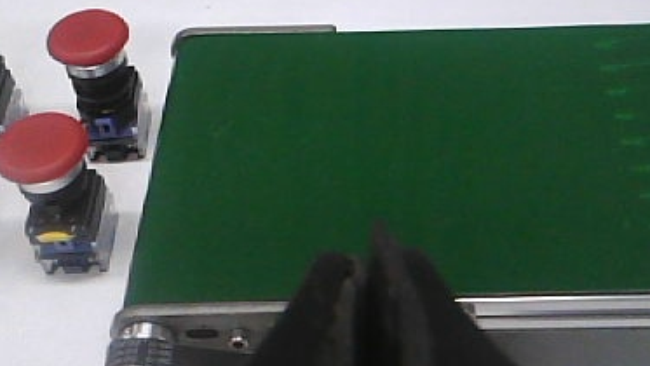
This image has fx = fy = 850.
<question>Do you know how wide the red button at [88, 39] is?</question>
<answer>1.5 in</answer>
